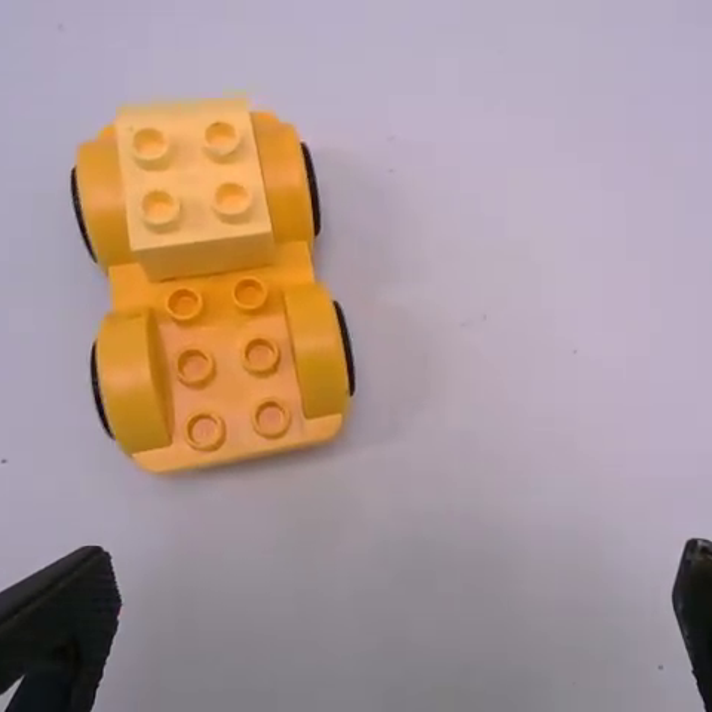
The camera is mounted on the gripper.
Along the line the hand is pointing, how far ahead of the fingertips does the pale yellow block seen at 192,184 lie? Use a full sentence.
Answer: Moving straight along its axis, the tool tip reaches the level of the pale yellow block seen at 192,184 after 2.8 in.
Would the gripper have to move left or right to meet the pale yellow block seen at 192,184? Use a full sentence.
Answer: With respect to the fingers, the pale yellow block seen at 192,184 is located on the left.
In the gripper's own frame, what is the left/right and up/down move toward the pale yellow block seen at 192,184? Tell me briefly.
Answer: You'd move 1.9 in left and 2.0 in up.
